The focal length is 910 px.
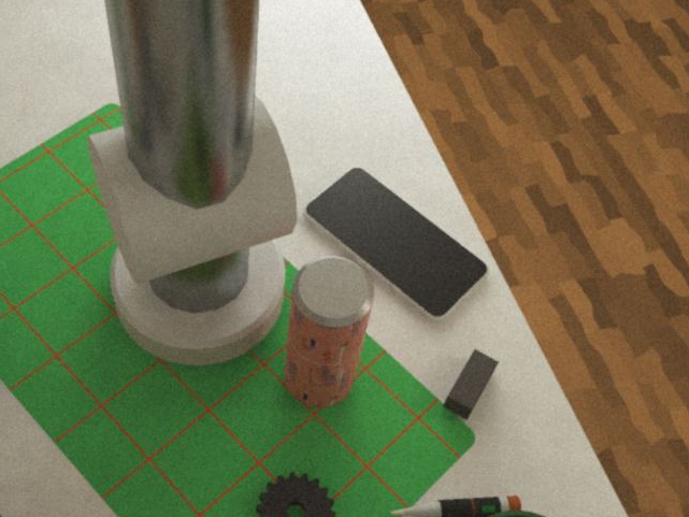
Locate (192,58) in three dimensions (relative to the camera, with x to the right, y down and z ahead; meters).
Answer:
(-0.074, -0.098, 0.445)

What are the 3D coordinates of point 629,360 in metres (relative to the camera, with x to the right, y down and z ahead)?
(0.519, 0.186, 1.670)

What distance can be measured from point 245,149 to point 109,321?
23.0cm

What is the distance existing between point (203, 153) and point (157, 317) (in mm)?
195

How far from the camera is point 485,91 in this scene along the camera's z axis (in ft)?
6.56

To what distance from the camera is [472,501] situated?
2.098 feet

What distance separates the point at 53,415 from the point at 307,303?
0.733 ft

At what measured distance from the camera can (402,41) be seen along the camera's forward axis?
2.06 m

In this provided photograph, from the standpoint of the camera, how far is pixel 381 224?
767 mm

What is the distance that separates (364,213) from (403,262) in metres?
0.06

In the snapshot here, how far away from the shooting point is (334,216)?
767 mm

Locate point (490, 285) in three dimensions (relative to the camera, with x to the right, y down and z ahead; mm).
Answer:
(121, 22, 754)

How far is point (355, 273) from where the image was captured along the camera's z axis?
58.9 cm

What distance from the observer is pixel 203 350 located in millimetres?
667

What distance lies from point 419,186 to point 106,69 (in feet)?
1.02

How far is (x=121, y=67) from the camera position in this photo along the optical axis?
1.547 feet

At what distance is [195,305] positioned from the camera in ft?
2.18
